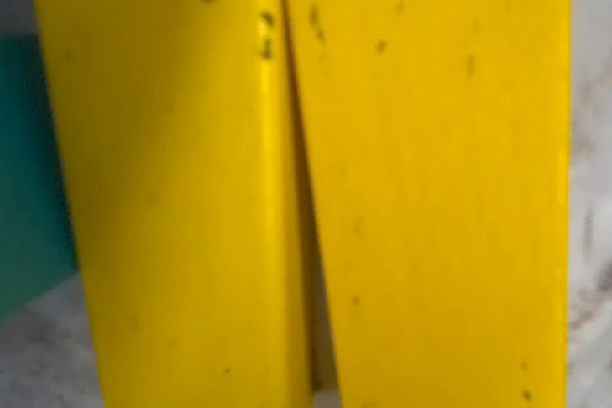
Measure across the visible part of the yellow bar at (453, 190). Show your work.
Real size ≈ 2.9 cm
Opposite edges: (314, 190), (567, 190)
Apparent size = 567 - 314 = 253 px
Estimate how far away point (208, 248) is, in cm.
7.2
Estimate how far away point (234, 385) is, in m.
0.079
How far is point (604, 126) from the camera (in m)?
0.071
